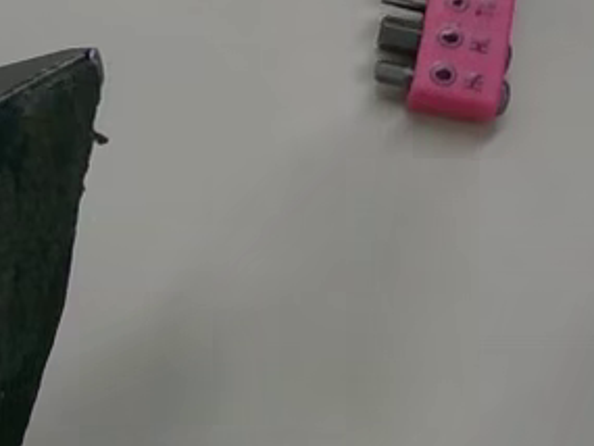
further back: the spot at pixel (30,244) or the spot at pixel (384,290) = spot at pixel (384,290)
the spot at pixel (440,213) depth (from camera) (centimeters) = 14.3
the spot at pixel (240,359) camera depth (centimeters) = 12.7
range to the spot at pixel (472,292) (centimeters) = 13.5
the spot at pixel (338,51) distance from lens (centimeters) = 15.6
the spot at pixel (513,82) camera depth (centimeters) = 15.2
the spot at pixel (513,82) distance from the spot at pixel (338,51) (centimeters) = 3.4
